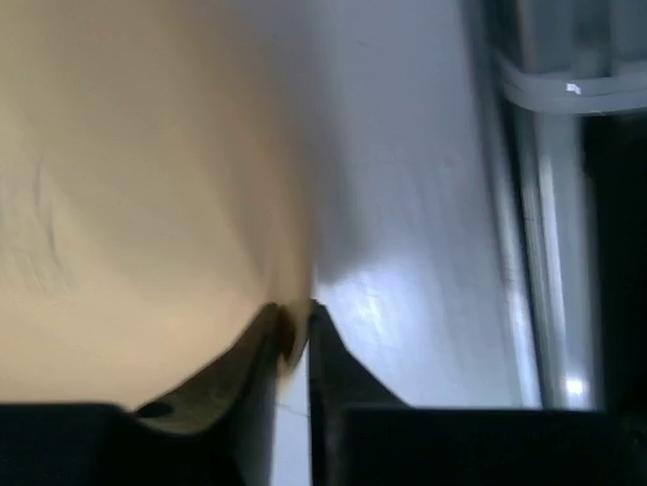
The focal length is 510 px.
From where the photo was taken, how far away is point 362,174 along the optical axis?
138mm

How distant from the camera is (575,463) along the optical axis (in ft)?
0.102

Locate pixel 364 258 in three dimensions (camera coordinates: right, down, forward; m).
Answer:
(0.012, 0.005, 0.150)

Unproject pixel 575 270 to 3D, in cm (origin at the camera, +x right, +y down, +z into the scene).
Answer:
(6.9, 0.7, 13.9)

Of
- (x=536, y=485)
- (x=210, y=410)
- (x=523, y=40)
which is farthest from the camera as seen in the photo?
(x=523, y=40)

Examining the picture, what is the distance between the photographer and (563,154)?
0.412 ft

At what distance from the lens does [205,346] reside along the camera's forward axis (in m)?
0.179

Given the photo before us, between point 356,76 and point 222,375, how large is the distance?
78mm

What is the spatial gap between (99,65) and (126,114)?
14mm

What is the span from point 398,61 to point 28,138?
0.347 ft

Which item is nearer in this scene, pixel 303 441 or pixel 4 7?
pixel 4 7

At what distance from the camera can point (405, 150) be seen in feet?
0.438

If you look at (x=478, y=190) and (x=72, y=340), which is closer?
(x=478, y=190)

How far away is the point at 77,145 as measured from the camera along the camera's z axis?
0.143 meters

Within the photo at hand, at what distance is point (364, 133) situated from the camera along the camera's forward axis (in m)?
0.132

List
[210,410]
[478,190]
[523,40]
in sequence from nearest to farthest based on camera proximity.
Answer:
1. [210,410]
2. [523,40]
3. [478,190]

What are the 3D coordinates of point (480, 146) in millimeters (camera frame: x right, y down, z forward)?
(40, -25, 130)

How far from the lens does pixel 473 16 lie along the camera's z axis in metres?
0.115

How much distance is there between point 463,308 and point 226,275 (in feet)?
0.247

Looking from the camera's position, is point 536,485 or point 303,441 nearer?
point 536,485

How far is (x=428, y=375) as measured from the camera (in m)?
0.171

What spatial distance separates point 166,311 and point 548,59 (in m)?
0.135
